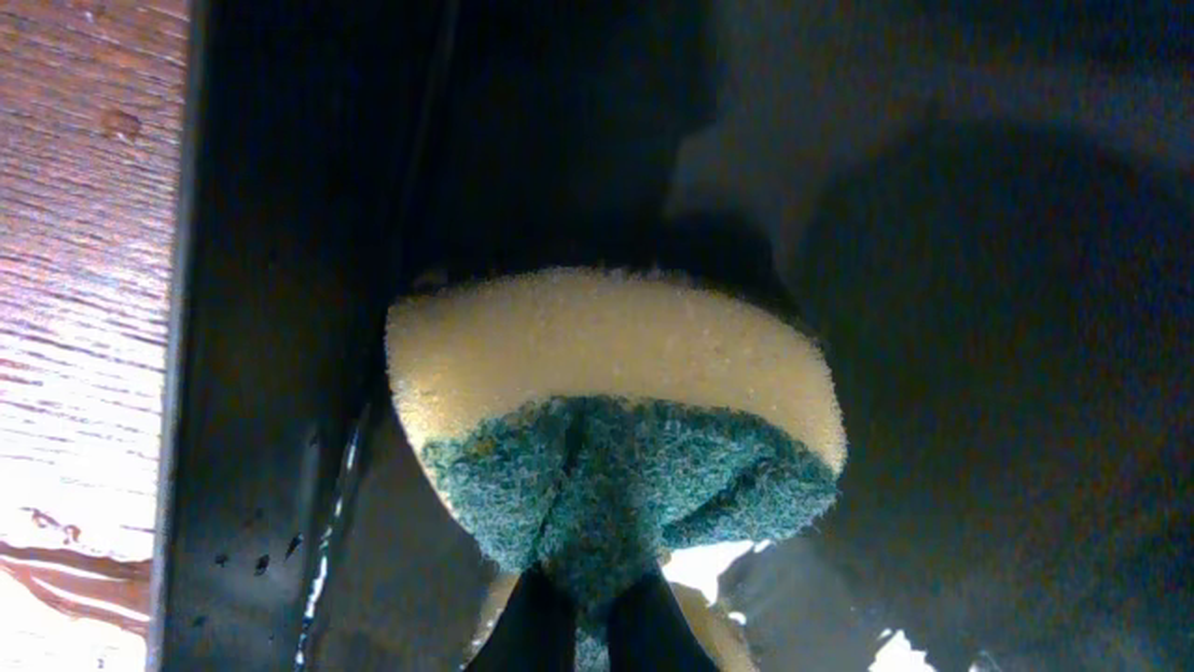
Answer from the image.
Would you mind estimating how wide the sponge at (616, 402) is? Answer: 5.2 centimeters.
